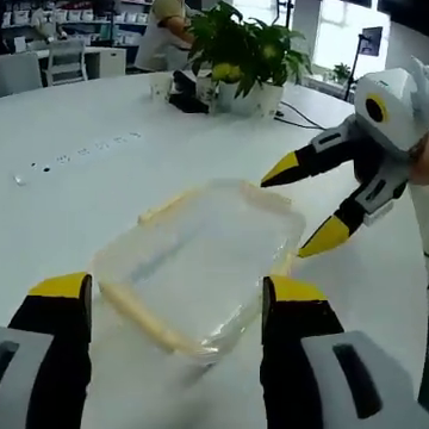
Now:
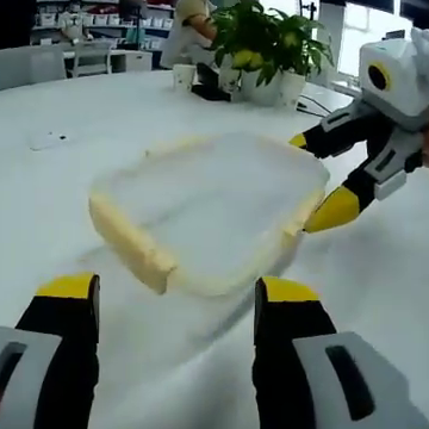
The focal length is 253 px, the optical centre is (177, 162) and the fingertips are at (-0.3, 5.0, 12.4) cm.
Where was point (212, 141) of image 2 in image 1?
[198, 194]
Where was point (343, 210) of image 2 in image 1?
[333, 239]
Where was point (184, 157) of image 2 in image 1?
[174, 219]
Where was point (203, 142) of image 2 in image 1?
[189, 196]
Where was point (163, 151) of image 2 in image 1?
[154, 213]
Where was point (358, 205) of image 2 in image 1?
[347, 233]
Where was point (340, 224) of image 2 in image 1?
[330, 248]
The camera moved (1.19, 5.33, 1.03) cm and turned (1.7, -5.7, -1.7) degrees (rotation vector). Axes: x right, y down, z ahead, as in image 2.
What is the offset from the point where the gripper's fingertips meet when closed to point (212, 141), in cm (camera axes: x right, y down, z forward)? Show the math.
In image 1: (198, 194)
Lens distortion: small
Corrected for the turn = (198, 194) rotated by (-1.7, 5.7, 1.7) degrees = (223, 203)
Parallax in y = 203 − 141 = 62 px
Pixels from centre = 203 − 162 = 41 px
Depth = (focal length × move down − pixels from centre × move ahead) ÷ parallax = (253 × 5.33 − 41 × 1.03) ÷ 62 = (1348.49 − 42.23) ÷ 62 = 1306.26 ÷ 62 = 21.1 cm
Right of the camera = (x − centre x) × depth ÷ focal length = (212 − 177) × 21.1 ÷ 253 = 2.9 cm
Down from the camera = (y − centre y) × depth ÷ focal length = (141 − 162) × 21.1 ÷ 253 = -1.8 cm
Offset = (right, down, depth) − fingertips = (2.9, -1.8, 21.1) − (-0.3, 5.0, 12.4) = (3.2, -6.8, 8.7) cm
Between the fingers? no
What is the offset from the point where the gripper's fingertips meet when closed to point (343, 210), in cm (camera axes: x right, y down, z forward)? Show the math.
In image 1: (333, 239)
Lens distortion: too large to triangulate
Depth ≈ 15.8 cm
Right of the camera ≈ 12.5 cm
Down from the camera ≈ 3.6 cm
Offset = (right, down, depth) − fingertips = (12.5, 3.6, 15.8) − (-0.3, 5.0, 12.4) = (12.8, -1.4, 3.4) cm
Between the fingers? no
